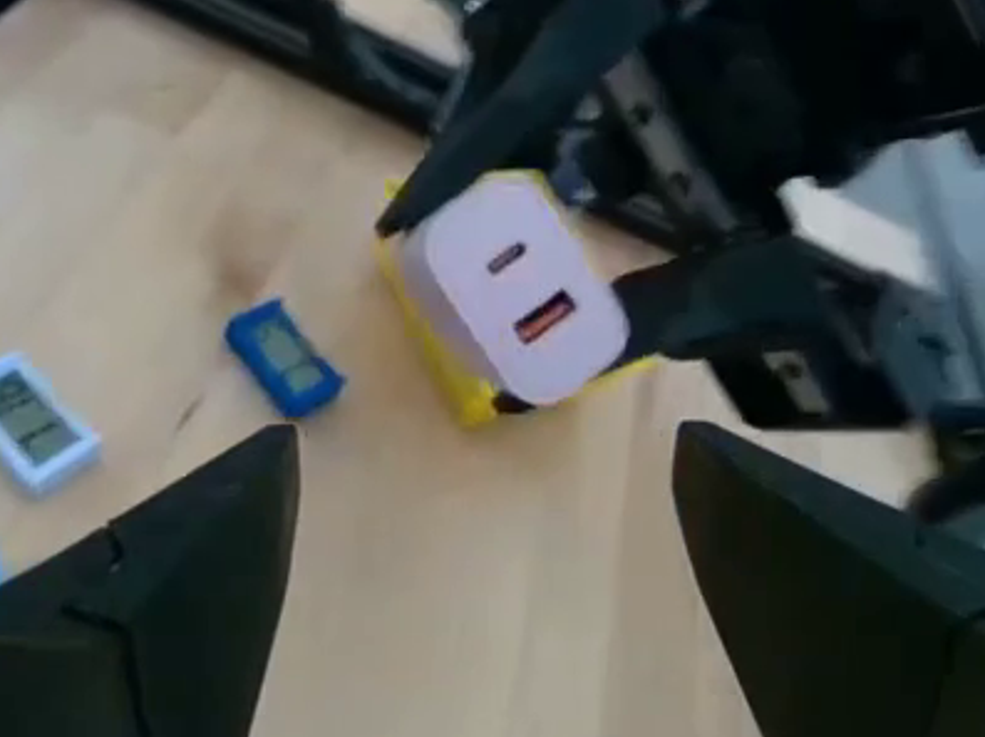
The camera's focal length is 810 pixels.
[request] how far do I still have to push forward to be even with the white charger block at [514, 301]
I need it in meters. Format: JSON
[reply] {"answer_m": 0.056}
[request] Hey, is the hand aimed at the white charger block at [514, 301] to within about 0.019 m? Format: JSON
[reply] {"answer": true}
